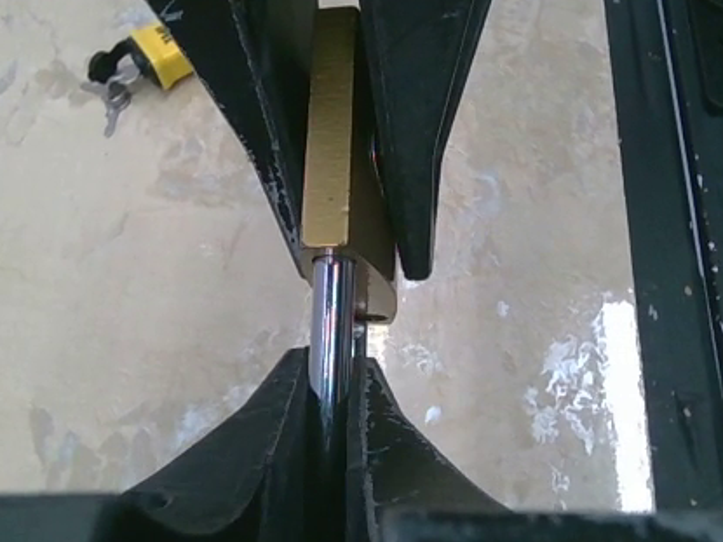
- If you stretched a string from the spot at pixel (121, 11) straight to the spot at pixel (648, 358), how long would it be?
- About 0.453 metres apart.
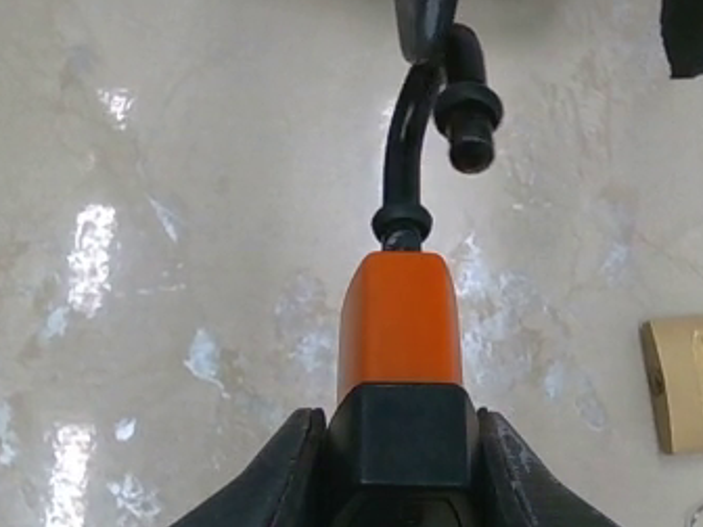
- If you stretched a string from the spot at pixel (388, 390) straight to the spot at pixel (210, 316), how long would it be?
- About 0.292 metres apart.
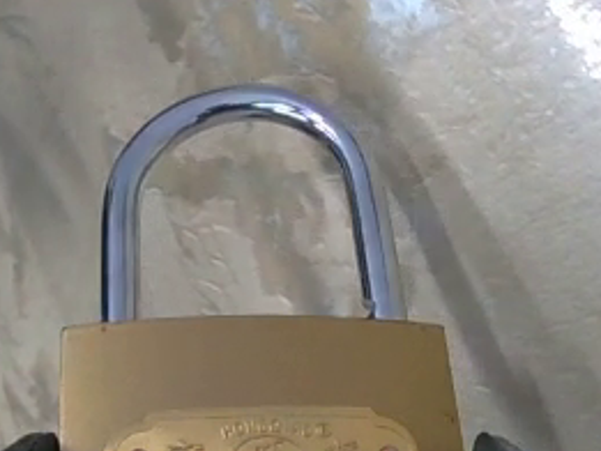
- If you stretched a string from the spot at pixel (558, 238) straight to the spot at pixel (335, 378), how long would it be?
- About 0.055 metres apart.
